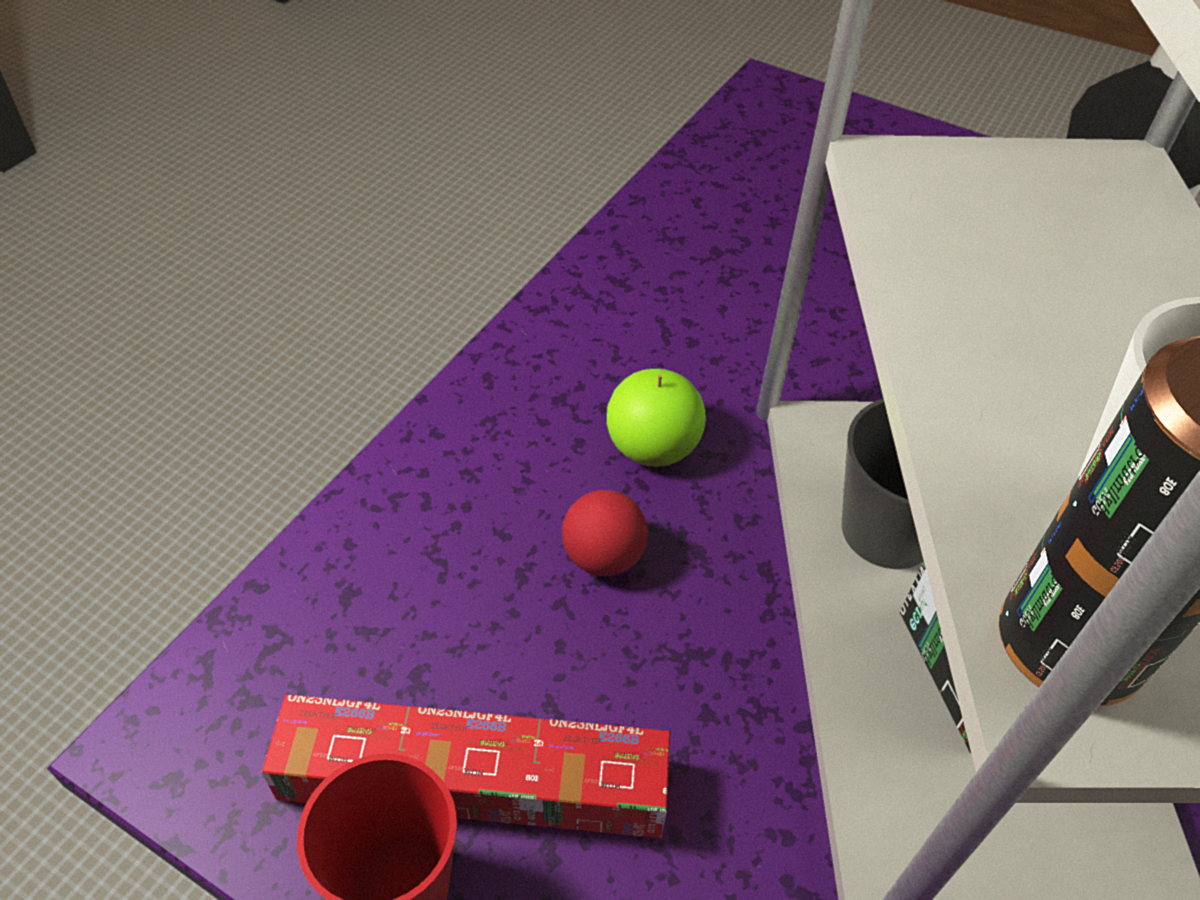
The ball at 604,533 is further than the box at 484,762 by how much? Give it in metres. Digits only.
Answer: 0.084
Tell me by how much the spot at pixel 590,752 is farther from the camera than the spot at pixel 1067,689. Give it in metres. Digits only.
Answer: 0.271
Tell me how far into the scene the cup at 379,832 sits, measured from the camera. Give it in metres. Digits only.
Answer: 0.545
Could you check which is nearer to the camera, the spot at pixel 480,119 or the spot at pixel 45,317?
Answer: spot at pixel 45,317
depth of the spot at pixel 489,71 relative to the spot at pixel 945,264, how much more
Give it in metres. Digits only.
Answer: 1.904
